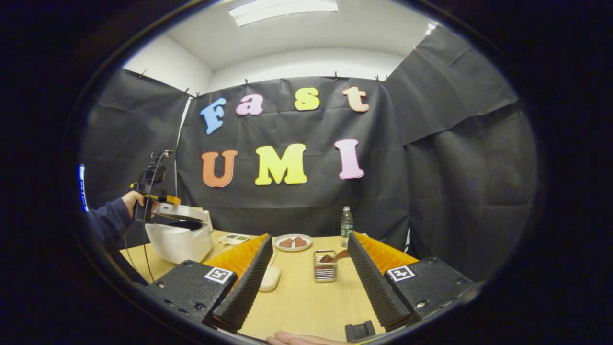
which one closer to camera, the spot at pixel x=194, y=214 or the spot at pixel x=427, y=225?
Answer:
spot at pixel x=194, y=214
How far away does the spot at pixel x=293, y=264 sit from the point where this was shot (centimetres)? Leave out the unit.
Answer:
51.0
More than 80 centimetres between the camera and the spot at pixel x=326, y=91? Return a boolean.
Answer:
True
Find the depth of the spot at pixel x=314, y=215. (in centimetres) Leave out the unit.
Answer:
97.9
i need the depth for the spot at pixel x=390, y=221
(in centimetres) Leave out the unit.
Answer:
94.8
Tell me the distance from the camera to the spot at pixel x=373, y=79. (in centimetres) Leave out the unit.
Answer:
106.2
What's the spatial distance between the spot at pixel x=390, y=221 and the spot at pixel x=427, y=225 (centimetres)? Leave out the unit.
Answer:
30.3
